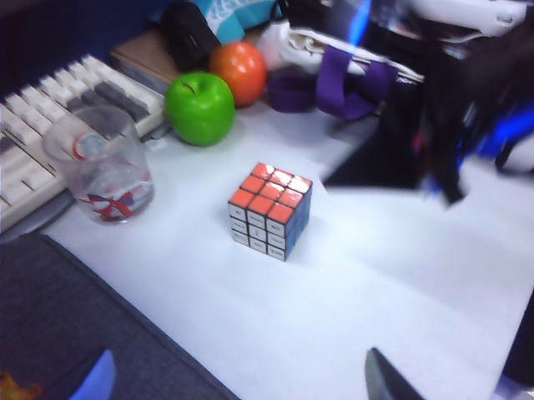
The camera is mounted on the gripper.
<question>Quick question: does the green apple need to move left to line up with the motionless gripper?
1) No 2) Yes</question>
<answer>1</answer>
<question>Would the gripper's fingertips stop short of the green apple on a forward move of 80 cm?
1) Yes 2) No</question>
<answer>2</answer>
<question>The green apple remains still. In the picture, must the cube at column 269, row 204 travel down or up to get to it?
1) up 2) down</question>
<answer>1</answer>
